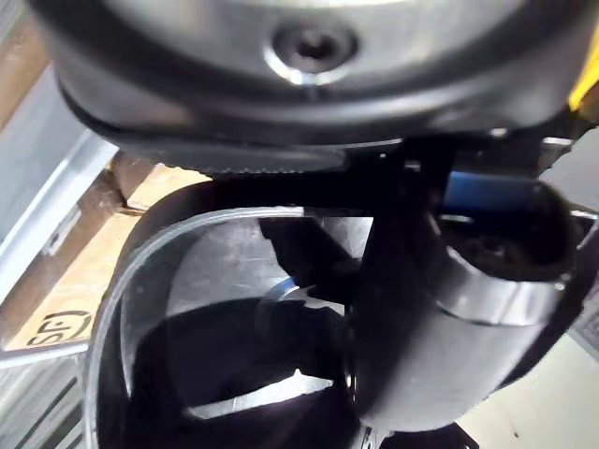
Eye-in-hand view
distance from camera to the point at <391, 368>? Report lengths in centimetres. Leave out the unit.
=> 7.8
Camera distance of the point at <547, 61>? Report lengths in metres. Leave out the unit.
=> 0.044
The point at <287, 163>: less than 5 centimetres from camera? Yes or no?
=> no
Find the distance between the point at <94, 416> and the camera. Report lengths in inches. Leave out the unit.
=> 4.5
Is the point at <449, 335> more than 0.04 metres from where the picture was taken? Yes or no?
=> yes
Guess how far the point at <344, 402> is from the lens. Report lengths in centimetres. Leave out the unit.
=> 13.7
